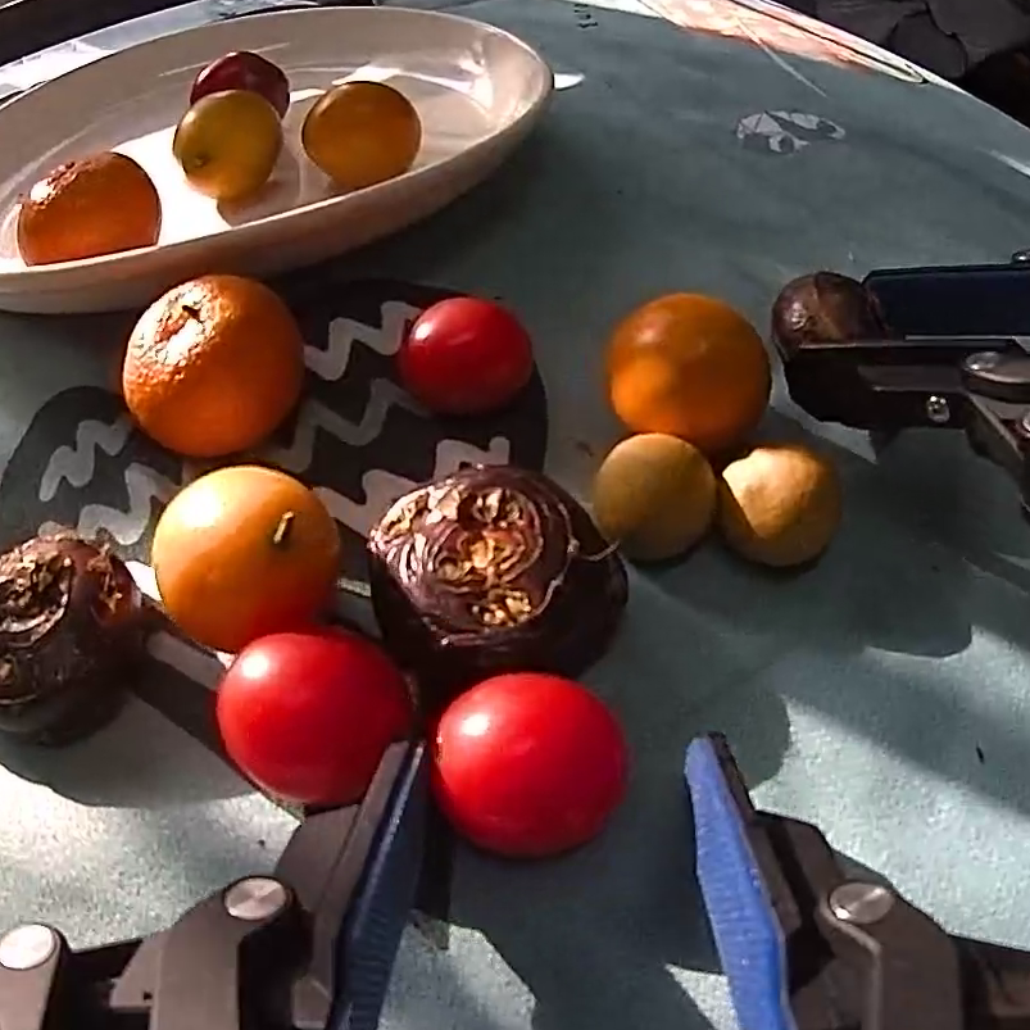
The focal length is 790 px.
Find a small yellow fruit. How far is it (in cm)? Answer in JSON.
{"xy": [779, 509], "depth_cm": 15.4}
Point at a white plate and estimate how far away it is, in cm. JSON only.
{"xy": [479, 87], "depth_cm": 29.1}
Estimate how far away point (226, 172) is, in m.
0.218
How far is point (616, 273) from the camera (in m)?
0.230
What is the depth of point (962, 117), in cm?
36.2
